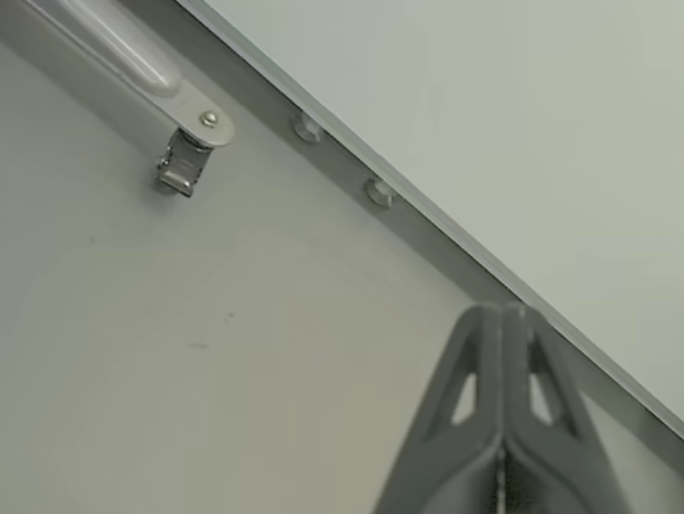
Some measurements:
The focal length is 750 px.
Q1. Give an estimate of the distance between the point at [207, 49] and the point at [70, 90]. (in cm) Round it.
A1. ~16 cm.

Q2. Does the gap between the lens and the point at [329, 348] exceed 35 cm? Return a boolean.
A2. True

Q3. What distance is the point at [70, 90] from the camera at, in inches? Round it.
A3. ~25 in.

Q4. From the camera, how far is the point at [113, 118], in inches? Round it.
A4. ~26 in.

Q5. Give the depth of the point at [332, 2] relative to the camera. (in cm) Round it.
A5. ~64 cm.

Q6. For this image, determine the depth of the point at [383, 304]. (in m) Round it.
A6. ~0.73 m.

